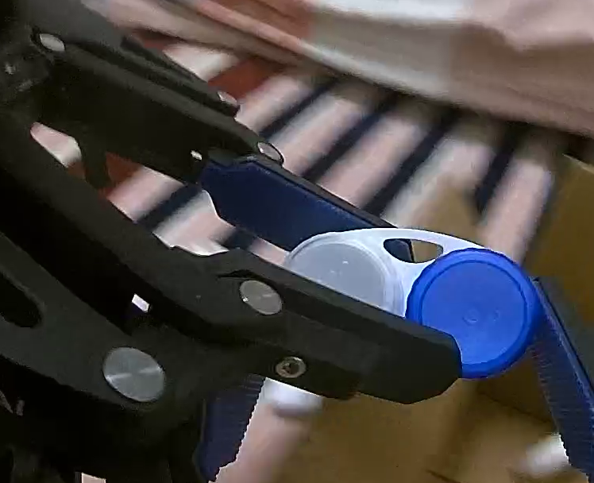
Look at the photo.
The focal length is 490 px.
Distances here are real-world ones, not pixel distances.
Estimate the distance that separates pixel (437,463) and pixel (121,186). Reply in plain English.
Best guess: 0.335 m.
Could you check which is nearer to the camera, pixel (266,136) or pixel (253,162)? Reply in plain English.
Pixel (253,162), by the look of it.
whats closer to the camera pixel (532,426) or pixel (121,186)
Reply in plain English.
Going with pixel (532,426).
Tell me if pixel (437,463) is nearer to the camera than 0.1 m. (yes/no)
no
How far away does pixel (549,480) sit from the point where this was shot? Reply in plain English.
It's about 0.251 m away.
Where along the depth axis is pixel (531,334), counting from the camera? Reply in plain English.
The depth is 0.098 m.
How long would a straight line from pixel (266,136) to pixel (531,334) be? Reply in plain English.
It's about 0.408 m.
